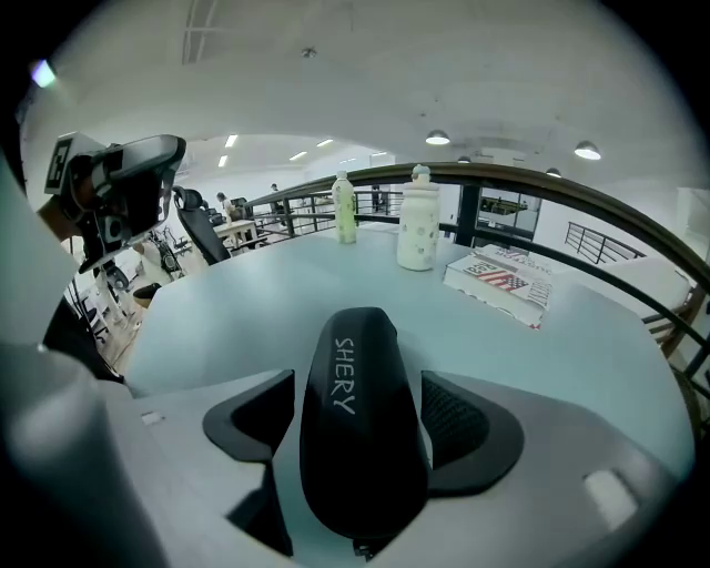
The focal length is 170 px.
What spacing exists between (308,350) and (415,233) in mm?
269

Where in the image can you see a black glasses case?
(358, 377)

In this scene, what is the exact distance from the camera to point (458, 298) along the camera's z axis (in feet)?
0.80

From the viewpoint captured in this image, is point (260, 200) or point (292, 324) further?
point (260, 200)

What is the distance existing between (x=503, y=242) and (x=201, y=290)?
91.2 centimetres

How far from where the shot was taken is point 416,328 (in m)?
0.20

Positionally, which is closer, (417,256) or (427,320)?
(427,320)

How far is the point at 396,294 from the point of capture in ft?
0.90

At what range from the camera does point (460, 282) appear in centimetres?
25.4

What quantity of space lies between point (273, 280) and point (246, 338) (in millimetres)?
173

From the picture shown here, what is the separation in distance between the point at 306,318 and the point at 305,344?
48 mm

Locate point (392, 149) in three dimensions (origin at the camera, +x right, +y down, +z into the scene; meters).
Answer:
(1.134, -4.032, 3.990)

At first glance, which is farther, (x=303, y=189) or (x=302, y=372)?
(x=303, y=189)

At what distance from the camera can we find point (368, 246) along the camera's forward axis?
50.1cm

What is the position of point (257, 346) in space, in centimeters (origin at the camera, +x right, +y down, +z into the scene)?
(-12.1, 7.5, 19.1)

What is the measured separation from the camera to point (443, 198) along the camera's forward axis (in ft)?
20.92

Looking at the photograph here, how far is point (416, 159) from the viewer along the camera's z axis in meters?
4.77

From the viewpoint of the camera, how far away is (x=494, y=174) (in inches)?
14.22
